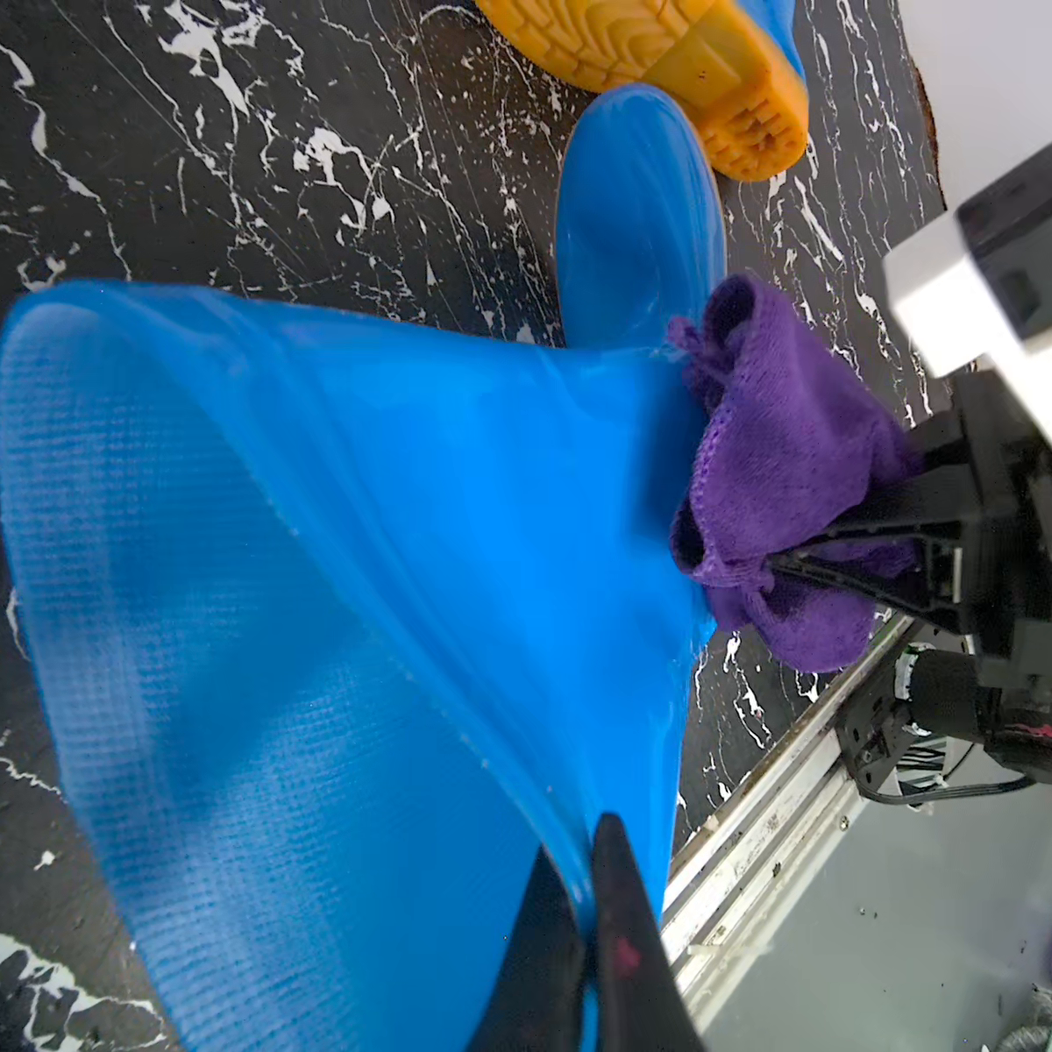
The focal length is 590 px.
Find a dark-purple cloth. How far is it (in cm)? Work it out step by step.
Position in the image: (800, 444)
Endpoints: (794, 307), (797, 668)
Apparent size = √((797 - 794)² + (668 - 307)²) = 361 px
Actual size ≈ 13.0 cm
Depth = focal length × actual size / apparent size = 590 × 13.0 / 361 = 21.2 cm
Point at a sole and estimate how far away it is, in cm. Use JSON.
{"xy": [695, 49], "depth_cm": 30.6}
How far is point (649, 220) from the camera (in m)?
0.242
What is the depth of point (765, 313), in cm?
18.6
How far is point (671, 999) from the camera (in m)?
0.063
